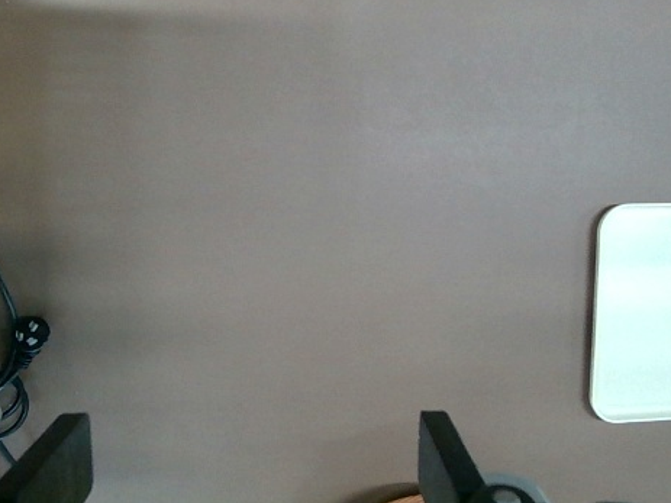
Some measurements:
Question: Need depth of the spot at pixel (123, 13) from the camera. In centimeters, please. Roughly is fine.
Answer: 54

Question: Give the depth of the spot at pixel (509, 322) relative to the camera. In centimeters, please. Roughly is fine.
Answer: 65

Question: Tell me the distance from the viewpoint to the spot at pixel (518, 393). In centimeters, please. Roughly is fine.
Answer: 67

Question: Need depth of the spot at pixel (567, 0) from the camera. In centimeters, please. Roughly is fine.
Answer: 60

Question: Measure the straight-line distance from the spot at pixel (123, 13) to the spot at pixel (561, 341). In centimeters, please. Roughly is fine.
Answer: 60

